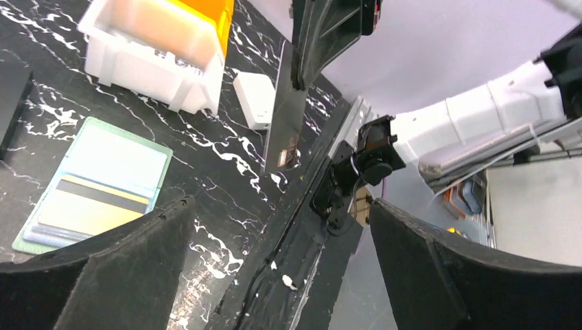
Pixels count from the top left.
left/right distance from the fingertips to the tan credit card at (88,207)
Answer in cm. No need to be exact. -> Close to 20cm to the left.
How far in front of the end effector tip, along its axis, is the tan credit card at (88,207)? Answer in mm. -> 77mm more.
